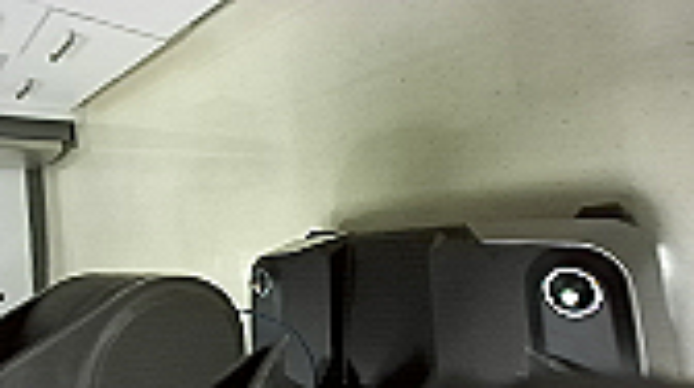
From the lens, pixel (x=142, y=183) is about 171 cm away.
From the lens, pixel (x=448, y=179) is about 79 cm away.
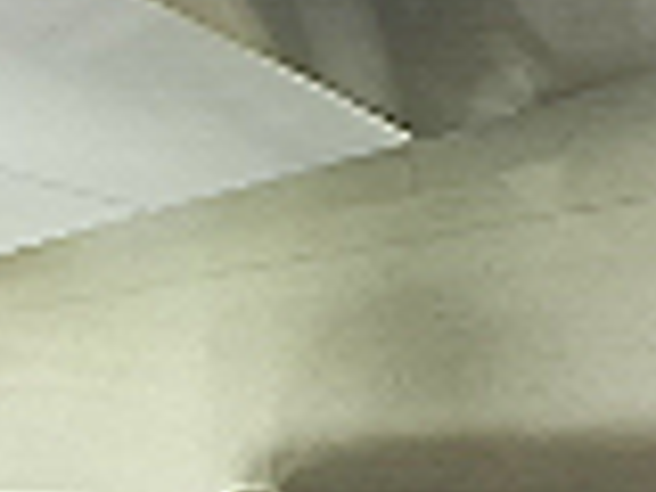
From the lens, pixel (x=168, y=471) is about 117 cm away.
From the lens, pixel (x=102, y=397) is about 130 cm away.
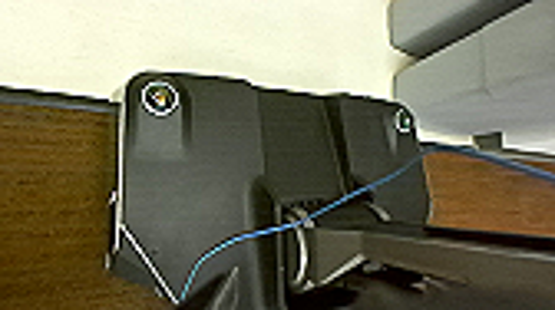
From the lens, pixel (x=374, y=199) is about 62 cm away.
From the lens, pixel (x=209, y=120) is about 51 cm away.
